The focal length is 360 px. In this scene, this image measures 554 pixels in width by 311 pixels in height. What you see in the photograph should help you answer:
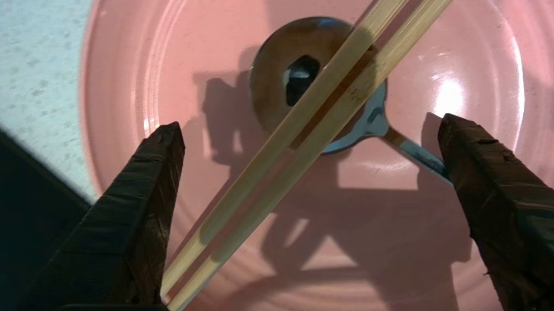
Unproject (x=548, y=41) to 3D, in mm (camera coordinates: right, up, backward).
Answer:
(91, 38, -120)

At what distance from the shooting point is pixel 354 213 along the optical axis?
0.151 metres

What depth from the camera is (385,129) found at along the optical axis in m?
0.139

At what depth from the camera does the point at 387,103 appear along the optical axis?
0.469ft

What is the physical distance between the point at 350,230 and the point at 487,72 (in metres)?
0.079

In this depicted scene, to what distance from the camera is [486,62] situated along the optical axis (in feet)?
0.425

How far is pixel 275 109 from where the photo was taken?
132mm

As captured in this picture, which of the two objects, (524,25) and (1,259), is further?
(1,259)

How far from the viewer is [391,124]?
5.59 inches

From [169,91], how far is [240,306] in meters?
0.099

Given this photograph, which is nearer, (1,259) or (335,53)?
(335,53)

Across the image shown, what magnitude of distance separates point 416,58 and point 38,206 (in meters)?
0.202

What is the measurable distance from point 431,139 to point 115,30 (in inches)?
5.27

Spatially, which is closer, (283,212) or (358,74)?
(358,74)

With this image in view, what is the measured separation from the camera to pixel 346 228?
0.153 meters

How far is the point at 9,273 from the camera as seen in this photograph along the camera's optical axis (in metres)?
0.202

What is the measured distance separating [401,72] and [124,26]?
0.114 meters

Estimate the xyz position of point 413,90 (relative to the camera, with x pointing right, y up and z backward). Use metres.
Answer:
(0.052, 0.025, -0.139)

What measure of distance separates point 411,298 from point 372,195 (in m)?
0.045

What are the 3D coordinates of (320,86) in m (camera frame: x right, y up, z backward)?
(0.014, 0.023, -0.118)

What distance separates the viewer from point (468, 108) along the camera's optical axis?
13.4 cm
